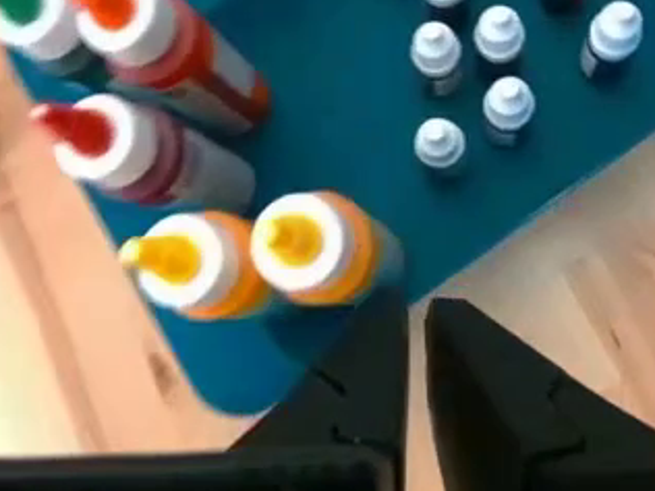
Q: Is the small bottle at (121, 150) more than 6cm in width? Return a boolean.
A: false
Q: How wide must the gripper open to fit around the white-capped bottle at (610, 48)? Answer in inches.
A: Somewhere near 0.7in.
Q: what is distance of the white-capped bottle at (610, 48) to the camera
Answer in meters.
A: 0.242m, roughly.
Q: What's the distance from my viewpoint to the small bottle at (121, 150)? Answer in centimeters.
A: The small bottle at (121, 150) sits about 20.5cm away.
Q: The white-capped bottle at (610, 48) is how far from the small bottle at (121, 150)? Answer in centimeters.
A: The distance is about 17.2cm.
